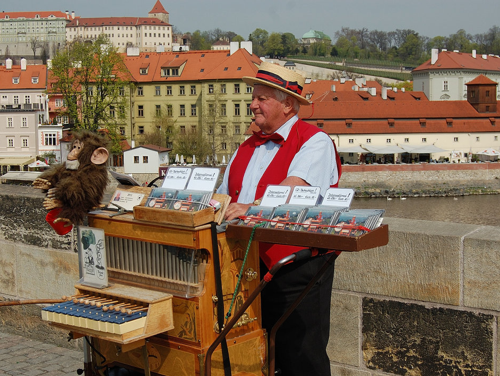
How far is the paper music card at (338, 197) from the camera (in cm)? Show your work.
Opposite edges: (324, 195), (352, 198)
Actual size ≈ 10.2 cm
Size in the image = √((352 − 324)² + (198 − 195)²) = 28 px
Focal length ≈ 730 px
Distance from the camera = focal length × actual size / size in the image = 730 × 10.2 / 28 = 265.9 cm
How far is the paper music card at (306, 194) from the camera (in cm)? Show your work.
Opposite edges: (291, 194), (320, 196)
Actual size ≈ 10.5 cm
Size in the image = √((320 − 291)² + (196 − 194)²) = 29 px
Distance from the camera = focal length × actual size / size in the image = 730 × 10.5 / 29 = 264.3 cm
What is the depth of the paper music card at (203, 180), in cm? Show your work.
Opposite edges: (189, 179), (217, 179)
Actual size ≈ 11.0 cm
Size in the image = 217 − 189 = 28 px
Distance from the camera = focal length × actual size / size in the image = 730 × 11.0 / 28 = 286.8 cm
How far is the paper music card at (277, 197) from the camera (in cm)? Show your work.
Opposite edges: (259, 205), (290, 187)
Actual size ≈ 13.3 cm
Size in the image = √((290 − 259)² + (205 − 187)²) = 36 px
Distance from the camera = focal length × actual size / size in the image = 730 × 13.3 / 36 = 269.7 cm
